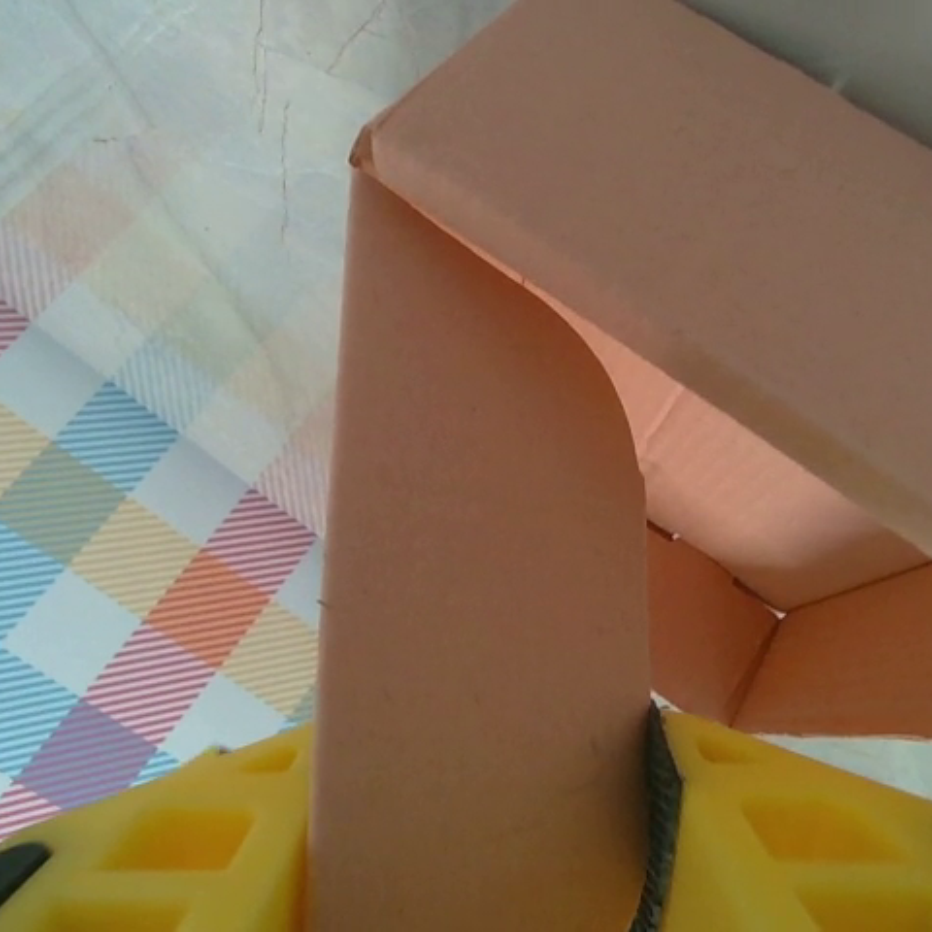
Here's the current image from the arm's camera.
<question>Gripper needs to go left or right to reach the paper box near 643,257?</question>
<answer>right</answer>
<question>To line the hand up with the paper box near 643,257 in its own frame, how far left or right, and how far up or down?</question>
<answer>right 14 millimetres; up 59 millimetres</answer>
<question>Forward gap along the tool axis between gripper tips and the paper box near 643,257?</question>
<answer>5 millimetres</answer>
